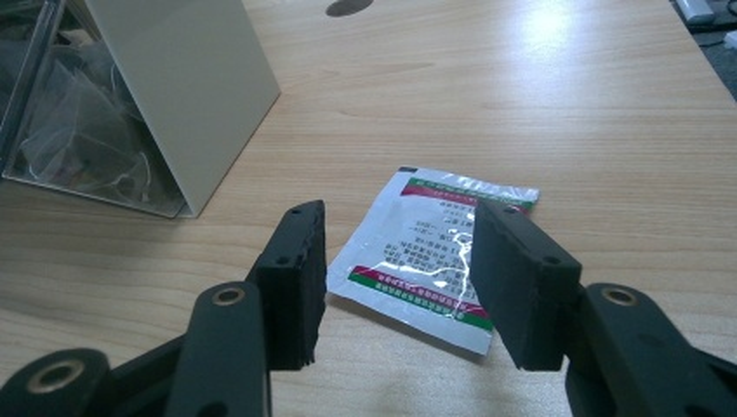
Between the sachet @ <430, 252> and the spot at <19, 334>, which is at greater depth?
the spot at <19, 334>
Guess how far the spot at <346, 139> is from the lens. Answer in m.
Estimated at 0.233m.
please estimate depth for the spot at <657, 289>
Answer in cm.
It's roughly 13.7cm from the lens.
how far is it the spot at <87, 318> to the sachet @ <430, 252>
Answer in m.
That's roughly 0.172m.
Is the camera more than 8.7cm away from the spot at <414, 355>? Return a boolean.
True
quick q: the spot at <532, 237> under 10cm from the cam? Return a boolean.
True
